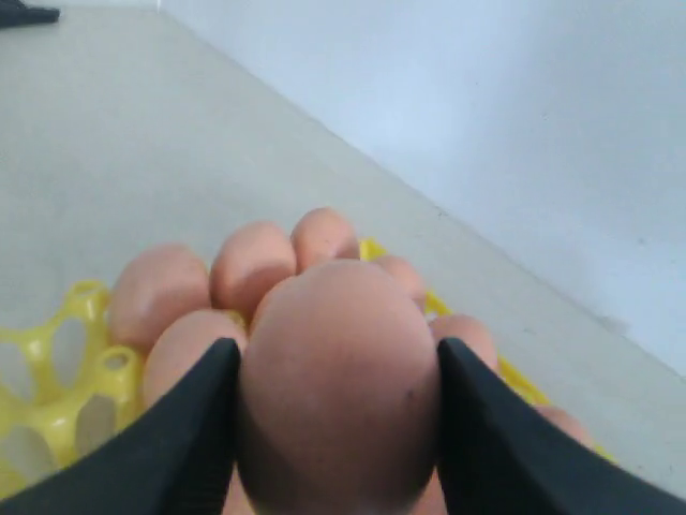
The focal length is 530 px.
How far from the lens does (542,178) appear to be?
1.330 feet

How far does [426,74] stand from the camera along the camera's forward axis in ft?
1.544

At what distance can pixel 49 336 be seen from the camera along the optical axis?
243 mm

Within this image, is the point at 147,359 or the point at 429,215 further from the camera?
the point at 429,215

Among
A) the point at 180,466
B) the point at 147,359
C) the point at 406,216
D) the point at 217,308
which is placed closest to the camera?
the point at 180,466

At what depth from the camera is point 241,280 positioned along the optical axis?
251mm

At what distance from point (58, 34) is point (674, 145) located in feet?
2.268

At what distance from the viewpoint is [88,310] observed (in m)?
0.242

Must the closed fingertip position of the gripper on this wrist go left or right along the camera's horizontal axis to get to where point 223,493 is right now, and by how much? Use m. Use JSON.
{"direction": "left", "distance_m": 0.022}

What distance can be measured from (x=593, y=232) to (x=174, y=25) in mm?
701

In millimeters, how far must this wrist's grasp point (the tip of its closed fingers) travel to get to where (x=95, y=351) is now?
155

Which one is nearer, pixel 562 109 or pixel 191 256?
pixel 191 256

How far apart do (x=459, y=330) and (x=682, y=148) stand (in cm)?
21.0

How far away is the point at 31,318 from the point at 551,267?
0.355 m

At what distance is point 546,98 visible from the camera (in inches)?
15.32

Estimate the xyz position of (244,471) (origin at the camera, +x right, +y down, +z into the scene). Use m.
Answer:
(-0.018, 0.043, 0.098)

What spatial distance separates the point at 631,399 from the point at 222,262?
26.0 cm

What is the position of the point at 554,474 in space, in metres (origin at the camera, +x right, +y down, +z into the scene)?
(0.028, 0.031, 0.070)

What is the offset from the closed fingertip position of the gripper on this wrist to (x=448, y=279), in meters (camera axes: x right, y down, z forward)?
(0.081, 0.001, 0.275)

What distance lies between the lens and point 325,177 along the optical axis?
1.628ft

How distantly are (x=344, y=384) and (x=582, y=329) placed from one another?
335mm

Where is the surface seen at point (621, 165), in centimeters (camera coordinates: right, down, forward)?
(18.9, -4.7, 36.0)

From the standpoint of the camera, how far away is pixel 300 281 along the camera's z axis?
0.109 meters

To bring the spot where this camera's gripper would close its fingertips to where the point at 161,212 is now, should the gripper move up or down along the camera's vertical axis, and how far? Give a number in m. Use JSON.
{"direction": "up", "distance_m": 0.048}

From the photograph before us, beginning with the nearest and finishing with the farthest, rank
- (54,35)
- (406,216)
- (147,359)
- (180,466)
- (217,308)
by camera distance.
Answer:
(180,466), (147,359), (217,308), (406,216), (54,35)

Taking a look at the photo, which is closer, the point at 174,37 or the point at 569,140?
the point at 569,140

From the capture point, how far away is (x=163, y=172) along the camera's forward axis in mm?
444
